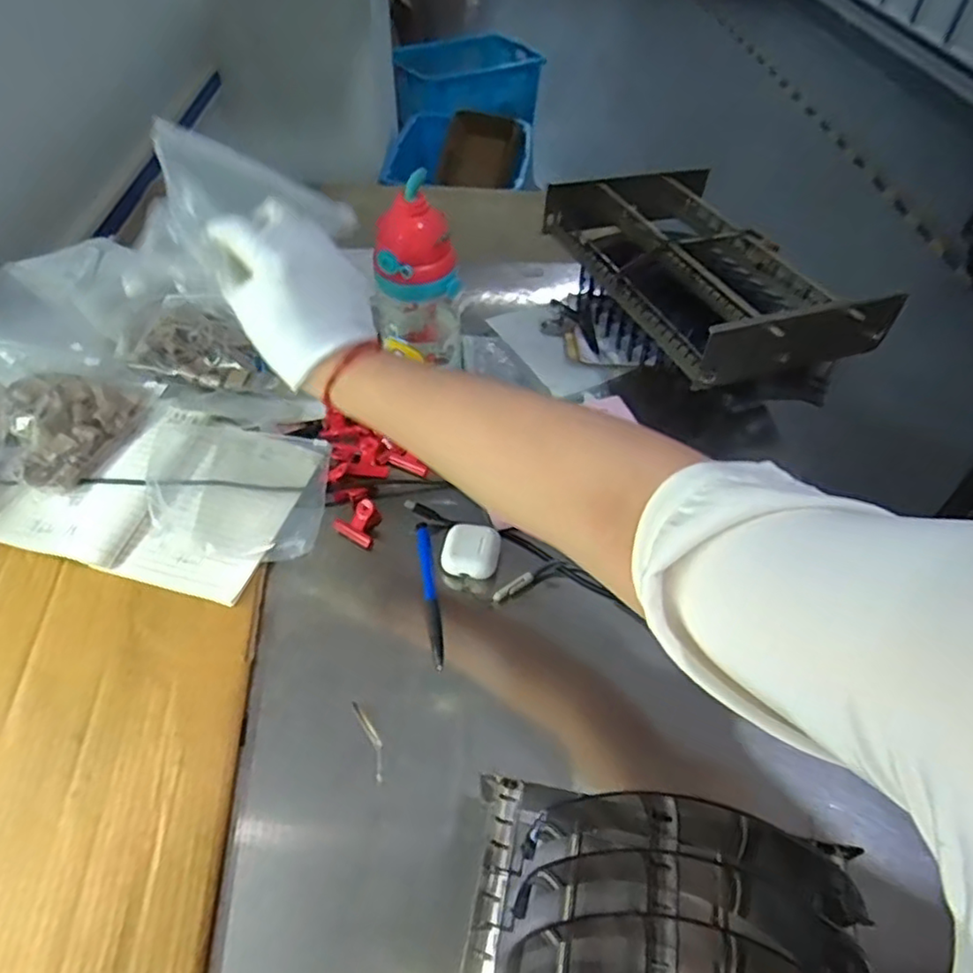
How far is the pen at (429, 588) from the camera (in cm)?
51.9
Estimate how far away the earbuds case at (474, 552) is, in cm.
53.3
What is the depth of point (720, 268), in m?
0.628
